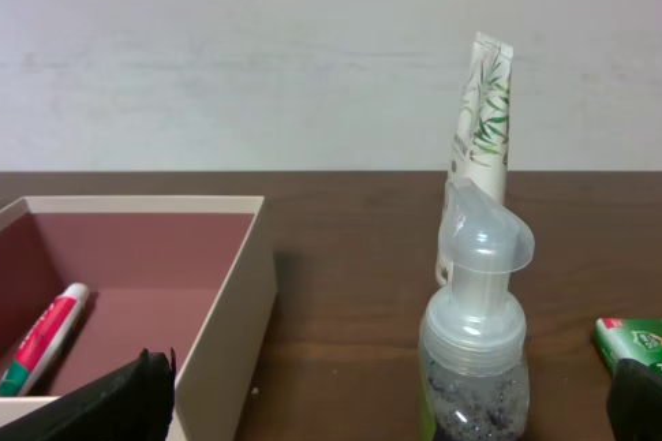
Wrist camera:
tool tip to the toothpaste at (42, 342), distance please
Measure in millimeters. Approx. 321mm.
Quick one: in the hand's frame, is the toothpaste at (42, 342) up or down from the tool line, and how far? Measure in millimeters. Down 126mm.
